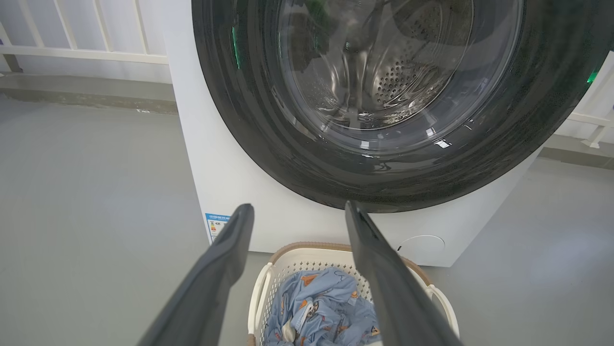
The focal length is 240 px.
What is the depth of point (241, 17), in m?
0.265
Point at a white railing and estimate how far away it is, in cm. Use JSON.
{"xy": [41, 51], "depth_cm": 96.4}
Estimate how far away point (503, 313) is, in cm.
48.2
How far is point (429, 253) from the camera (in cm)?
50.9
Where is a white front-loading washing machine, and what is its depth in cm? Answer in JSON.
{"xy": [386, 104], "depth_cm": 36.6}
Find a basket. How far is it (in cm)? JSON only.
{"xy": [301, 256], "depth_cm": 43.0}
